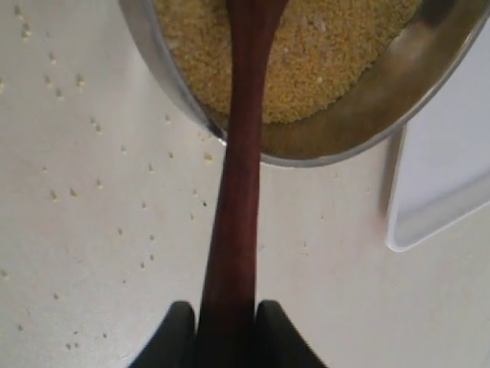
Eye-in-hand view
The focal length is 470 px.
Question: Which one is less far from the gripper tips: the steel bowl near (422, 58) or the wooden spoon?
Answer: Looks like the wooden spoon.

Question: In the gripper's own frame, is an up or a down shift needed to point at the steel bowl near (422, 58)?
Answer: It's up in the gripper's frame.

